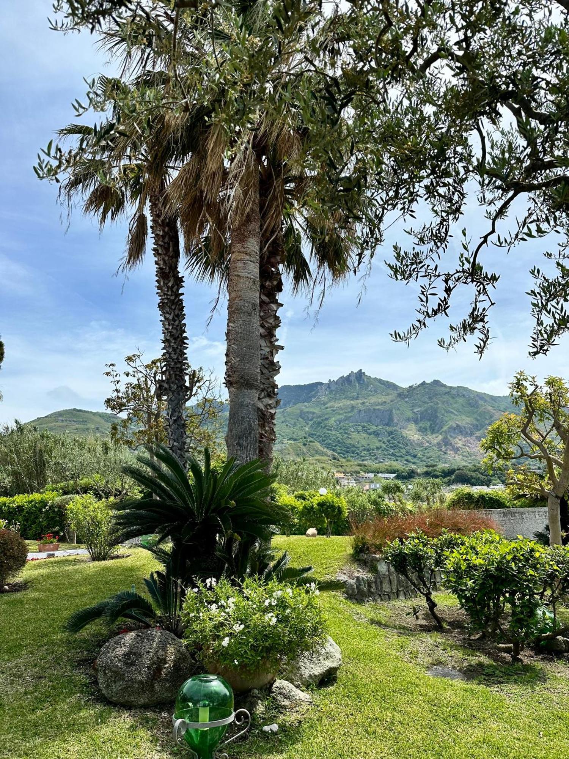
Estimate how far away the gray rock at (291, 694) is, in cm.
470.3
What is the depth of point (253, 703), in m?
4.47
